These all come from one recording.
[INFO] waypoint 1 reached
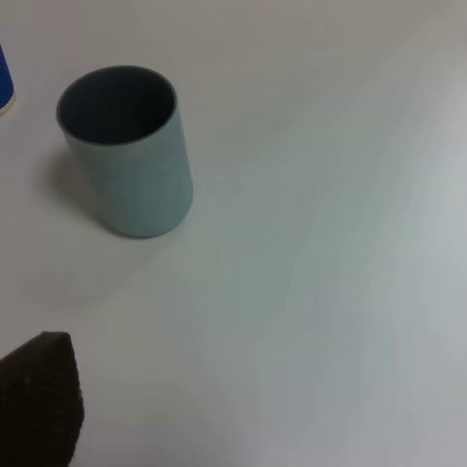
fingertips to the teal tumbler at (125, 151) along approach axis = 8.1 inches
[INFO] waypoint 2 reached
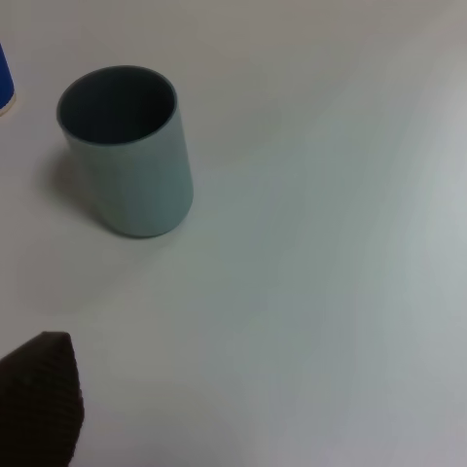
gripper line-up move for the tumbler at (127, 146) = left 3.9 inches; up 0.0 inches
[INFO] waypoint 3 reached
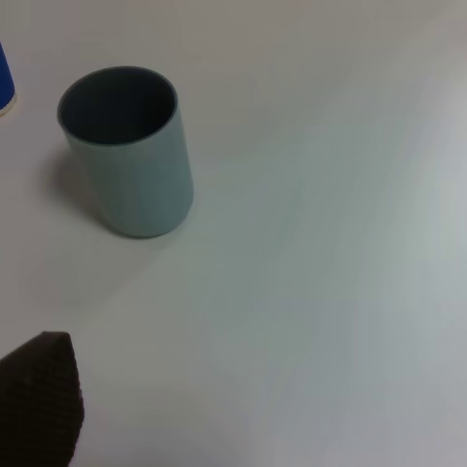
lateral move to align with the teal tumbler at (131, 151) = left 3.9 inches
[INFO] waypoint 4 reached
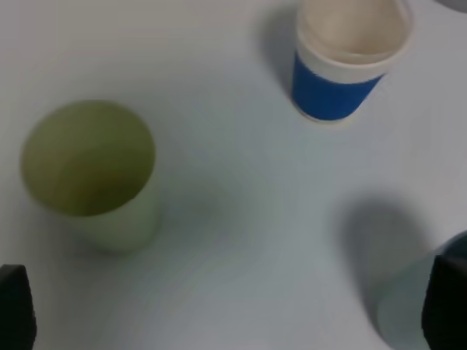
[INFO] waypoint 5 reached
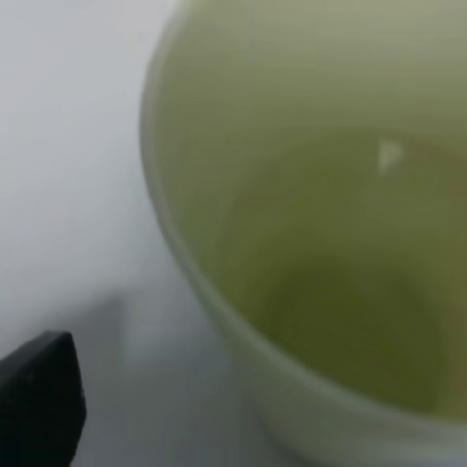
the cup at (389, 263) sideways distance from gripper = right 0.7 inches
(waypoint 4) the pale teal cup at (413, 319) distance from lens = 10.2 inches
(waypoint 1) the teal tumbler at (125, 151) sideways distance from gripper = left 4.0 inches
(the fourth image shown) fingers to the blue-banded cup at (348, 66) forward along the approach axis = 8.2 inches
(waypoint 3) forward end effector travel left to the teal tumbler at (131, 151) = 8.2 inches
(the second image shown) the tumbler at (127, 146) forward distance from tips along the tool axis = 8.1 inches
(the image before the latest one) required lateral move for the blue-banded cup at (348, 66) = right
